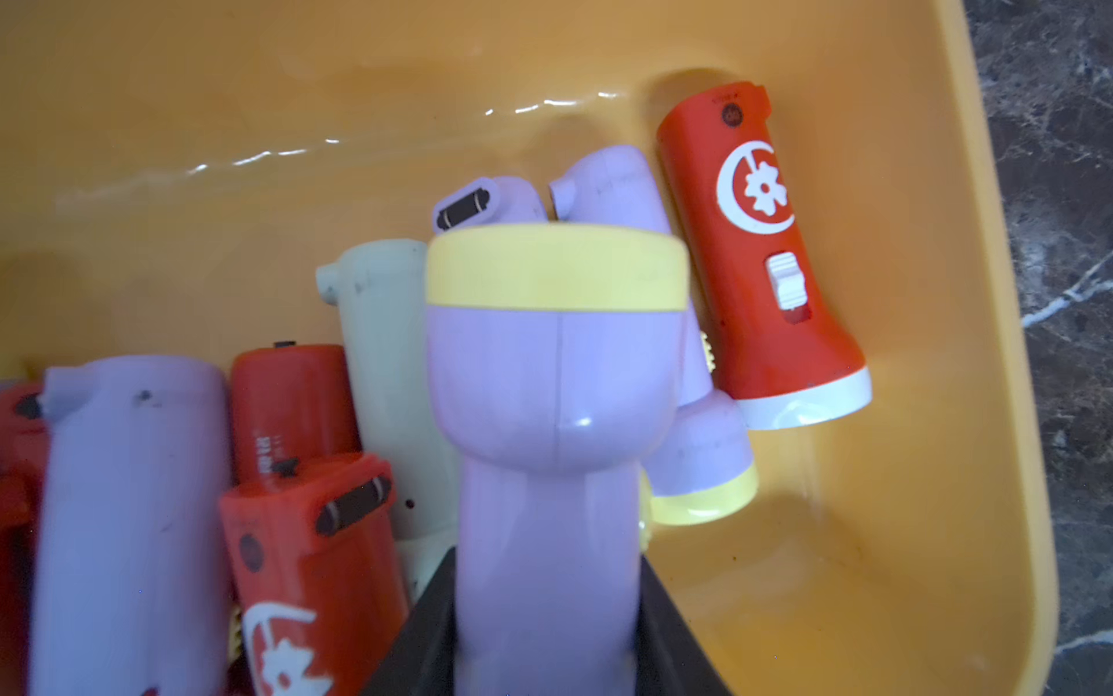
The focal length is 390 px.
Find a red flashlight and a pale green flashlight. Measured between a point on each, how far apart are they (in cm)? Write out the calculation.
Red flashlight: at (765, 241), depth ~ 13.4 cm
Pale green flashlight: at (385, 338), depth ~ 12.0 cm
Offset in the image plane ~ 12.9 cm
Depth offset = 13.4 - 12.0 = 1.4 cm
Total distance = sqrt(offset in the image plane**2 + depth offset**2) = sqrt(12.9**2 + 1.4**2) = 13.0 cm
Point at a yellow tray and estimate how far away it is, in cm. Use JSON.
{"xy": [271, 90], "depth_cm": 12.6}
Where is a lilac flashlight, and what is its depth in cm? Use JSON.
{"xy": [557, 385], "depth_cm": 6.1}
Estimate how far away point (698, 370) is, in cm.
13.0
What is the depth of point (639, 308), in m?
0.064
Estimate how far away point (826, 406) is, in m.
0.125
